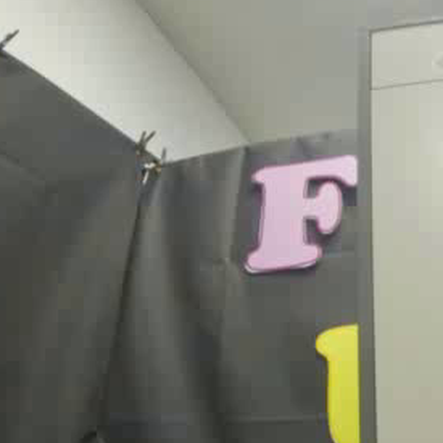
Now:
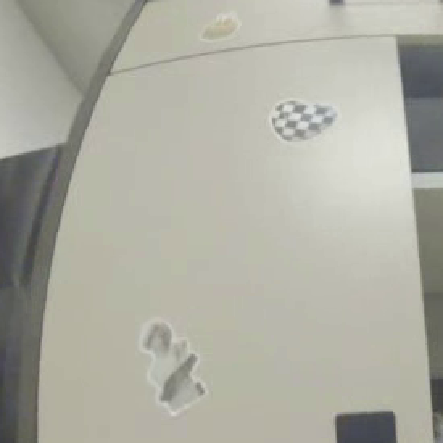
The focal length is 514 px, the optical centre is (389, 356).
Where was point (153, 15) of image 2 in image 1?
[385, 44]
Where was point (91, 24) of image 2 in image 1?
[227, 41]
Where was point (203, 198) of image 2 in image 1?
out of view
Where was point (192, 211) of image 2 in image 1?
out of view
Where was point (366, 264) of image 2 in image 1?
out of view
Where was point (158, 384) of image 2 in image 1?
out of view
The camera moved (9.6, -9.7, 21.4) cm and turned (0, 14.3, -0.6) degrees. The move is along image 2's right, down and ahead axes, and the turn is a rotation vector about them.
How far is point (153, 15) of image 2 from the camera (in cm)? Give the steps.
Match in image 1: (385, 44)
Lens distortion: too large to triangulate
Depth by eye ≈ 38.7 cm
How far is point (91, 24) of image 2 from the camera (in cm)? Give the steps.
Match in image 1: (227, 41)
Lens distortion: too large to triangulate
Depth by eye ≈ 170.1 cm
